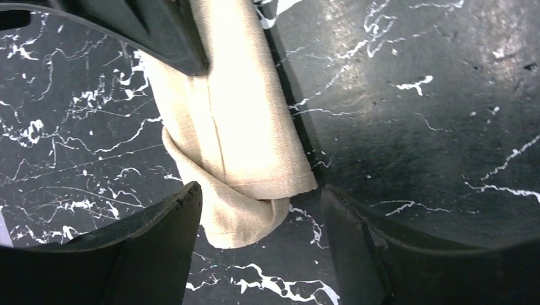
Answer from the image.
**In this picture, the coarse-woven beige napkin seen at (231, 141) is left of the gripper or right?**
left

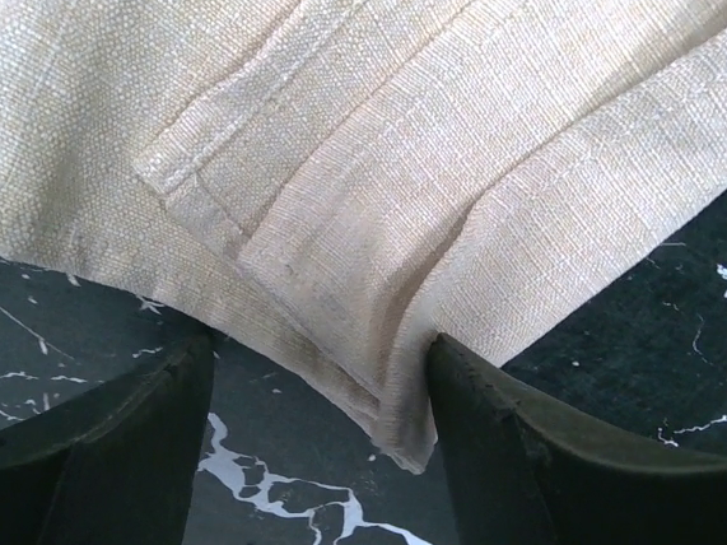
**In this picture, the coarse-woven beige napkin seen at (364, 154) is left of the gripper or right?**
right

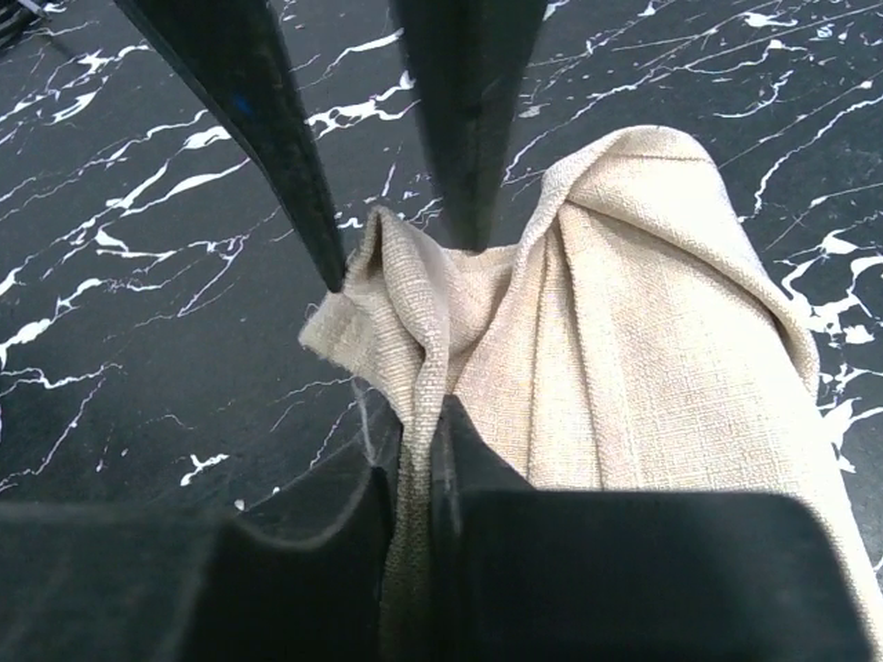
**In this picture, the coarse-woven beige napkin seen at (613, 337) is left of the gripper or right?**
right

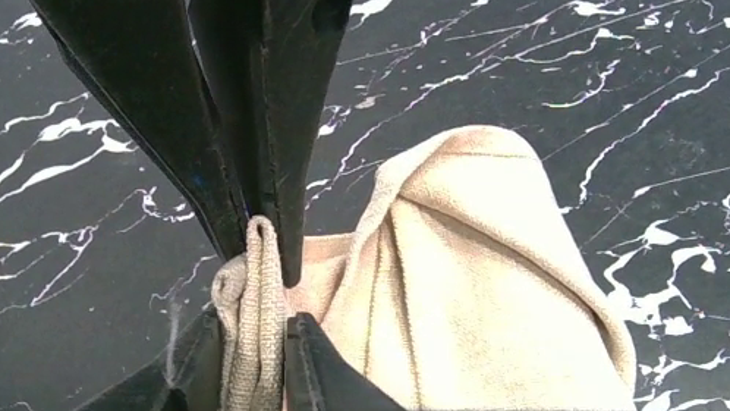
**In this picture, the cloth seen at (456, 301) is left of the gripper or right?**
right

